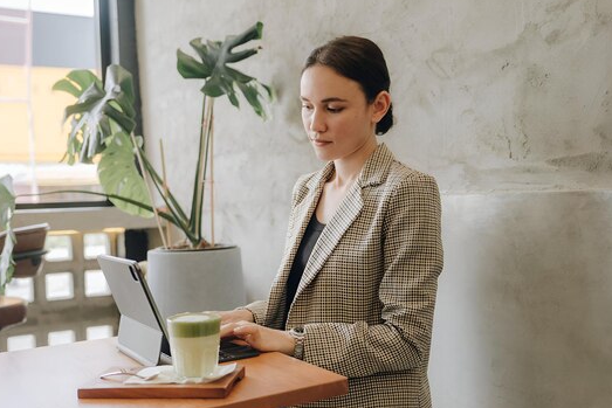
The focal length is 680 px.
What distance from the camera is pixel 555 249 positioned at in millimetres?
1490

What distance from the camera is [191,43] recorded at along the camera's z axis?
8.57ft

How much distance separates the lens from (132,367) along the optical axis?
120cm

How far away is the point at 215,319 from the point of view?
1.08 m

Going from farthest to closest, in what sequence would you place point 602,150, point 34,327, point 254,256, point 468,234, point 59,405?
point 34,327 → point 254,256 → point 468,234 → point 602,150 → point 59,405

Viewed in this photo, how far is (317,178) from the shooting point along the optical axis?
1.67 m

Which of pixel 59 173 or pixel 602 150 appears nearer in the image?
pixel 602 150

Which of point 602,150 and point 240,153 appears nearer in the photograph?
point 602,150

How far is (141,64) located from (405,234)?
119 inches

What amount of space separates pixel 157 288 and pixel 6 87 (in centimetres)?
194

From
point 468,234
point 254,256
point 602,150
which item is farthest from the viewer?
point 254,256

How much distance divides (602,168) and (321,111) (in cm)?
60

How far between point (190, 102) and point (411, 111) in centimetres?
176

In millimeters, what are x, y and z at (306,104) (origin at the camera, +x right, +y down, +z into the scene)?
(0, -223, 1530)

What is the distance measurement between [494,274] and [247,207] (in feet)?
4.95

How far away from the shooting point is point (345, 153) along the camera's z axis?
152 centimetres

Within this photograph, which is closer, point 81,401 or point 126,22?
point 81,401

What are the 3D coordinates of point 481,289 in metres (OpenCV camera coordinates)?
(0.43, 0.21, 1.67)

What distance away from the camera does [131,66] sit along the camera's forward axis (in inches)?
157

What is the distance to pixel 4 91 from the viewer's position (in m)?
3.88

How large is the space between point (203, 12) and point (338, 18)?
3.78 feet

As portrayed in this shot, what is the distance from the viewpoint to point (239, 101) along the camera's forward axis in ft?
9.86

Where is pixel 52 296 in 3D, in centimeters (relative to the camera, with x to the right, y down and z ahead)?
(-144, 52, 384)
